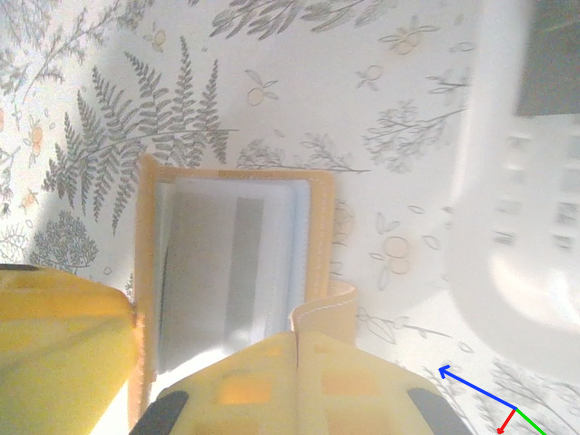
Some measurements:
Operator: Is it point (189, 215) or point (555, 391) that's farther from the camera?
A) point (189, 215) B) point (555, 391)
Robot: A
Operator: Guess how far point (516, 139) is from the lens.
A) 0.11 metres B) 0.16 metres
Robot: A
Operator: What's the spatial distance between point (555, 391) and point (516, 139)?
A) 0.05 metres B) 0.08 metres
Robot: B
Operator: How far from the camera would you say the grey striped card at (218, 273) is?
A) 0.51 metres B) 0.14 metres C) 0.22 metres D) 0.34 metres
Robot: B
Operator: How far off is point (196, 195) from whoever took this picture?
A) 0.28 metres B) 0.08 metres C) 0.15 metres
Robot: C
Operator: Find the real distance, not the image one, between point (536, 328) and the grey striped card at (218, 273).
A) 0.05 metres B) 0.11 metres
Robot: B
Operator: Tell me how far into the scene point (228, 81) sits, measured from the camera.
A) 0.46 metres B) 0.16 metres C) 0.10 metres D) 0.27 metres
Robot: B
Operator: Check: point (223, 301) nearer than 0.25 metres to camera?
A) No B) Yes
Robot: B
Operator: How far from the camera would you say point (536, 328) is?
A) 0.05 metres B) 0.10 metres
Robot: B
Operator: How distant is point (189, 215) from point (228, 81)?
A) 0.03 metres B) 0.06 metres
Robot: B
